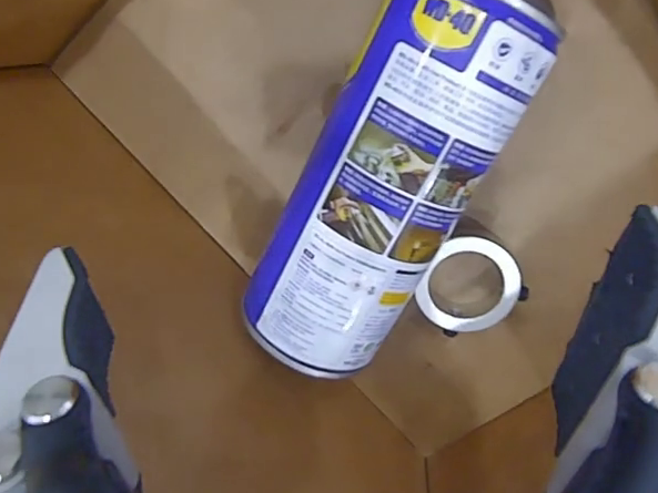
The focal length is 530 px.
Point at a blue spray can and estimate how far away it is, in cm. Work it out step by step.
Pixel: (414, 143)
Edges: (344, 84), (496, 160)
Span in pixels = √((496 - 344)² + (160 - 84)²) = 170 px
Actual span ≈ 6.0 cm
Depth = focal length · actual span / span in pixels = 530 · 6.0 / 170 = 18.7 cm
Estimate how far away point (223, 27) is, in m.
0.23
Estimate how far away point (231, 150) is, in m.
0.25
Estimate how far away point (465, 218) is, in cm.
25.2
